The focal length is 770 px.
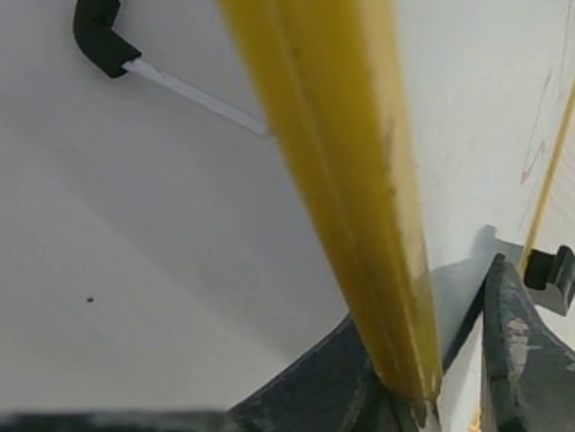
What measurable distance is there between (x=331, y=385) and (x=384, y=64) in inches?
1.72

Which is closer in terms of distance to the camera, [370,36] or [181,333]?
[370,36]

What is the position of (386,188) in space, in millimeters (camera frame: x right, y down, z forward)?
(9, -2, 65)

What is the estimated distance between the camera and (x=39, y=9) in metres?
0.22

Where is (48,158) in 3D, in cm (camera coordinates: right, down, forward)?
(-6.1, -1.5, 21.6)

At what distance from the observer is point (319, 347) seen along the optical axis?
0.10 m

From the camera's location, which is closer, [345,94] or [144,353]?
[345,94]

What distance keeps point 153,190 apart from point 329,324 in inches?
2.50

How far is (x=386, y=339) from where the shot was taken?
8.4 centimetres

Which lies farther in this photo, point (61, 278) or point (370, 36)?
point (61, 278)

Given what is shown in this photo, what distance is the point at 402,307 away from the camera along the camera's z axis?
79 mm

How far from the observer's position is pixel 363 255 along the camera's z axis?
2.75 inches

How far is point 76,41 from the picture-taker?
21.9cm

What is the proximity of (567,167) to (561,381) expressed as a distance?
0.20m

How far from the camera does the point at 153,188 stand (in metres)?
0.22

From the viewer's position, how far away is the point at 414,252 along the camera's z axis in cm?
7.7

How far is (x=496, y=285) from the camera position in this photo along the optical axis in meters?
0.12

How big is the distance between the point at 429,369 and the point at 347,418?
26 millimetres

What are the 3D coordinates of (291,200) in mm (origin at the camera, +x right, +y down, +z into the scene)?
(2, -5, 233)

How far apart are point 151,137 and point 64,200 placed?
28mm
